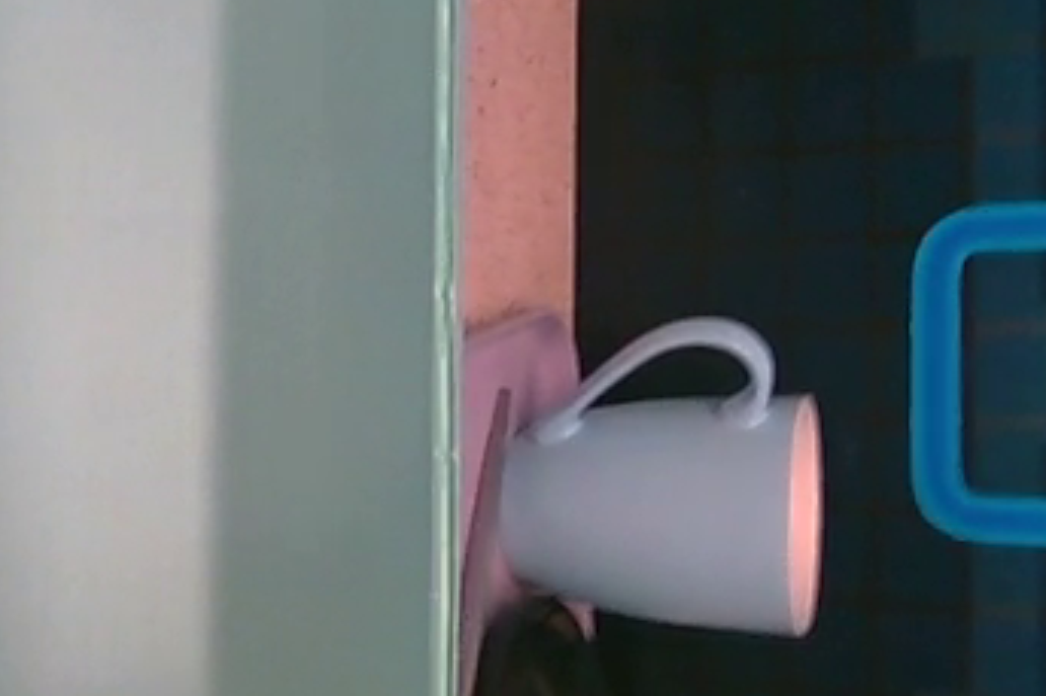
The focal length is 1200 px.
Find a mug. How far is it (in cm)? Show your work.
Pixel: (661, 509)
Edge pixels: (651, 618), (684, 321)
Apparent span = √((684 − 651)² + (618 − 321)²) = 299 px
True span ≈ 10.5 cm
Depth = focal length × true span ÷ apparent span = 1200 × 10.5 ÷ 299 = 42.1 cm
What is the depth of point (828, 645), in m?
0.49
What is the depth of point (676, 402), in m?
0.43
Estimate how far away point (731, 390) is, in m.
0.45
